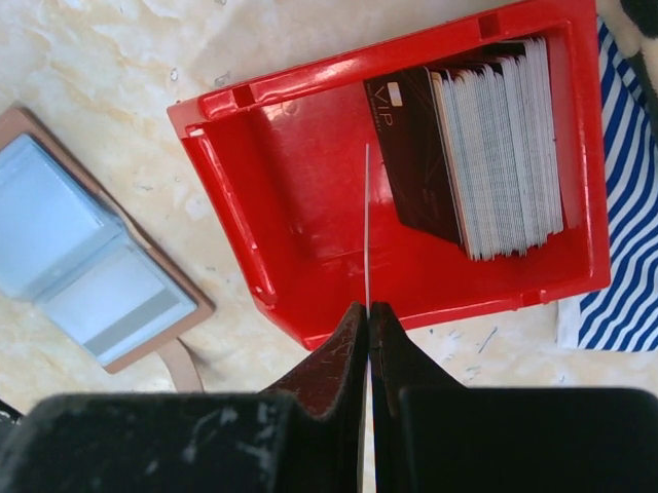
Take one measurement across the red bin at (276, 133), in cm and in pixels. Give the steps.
Real size ≈ 17.2 cm
Edges: (226, 230), (601, 134)
Size in the image = √((601 - 226)² + (230 - 134)²) = 387 px
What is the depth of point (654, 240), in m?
0.24
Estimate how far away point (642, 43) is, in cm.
17.9
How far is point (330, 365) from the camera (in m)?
0.09
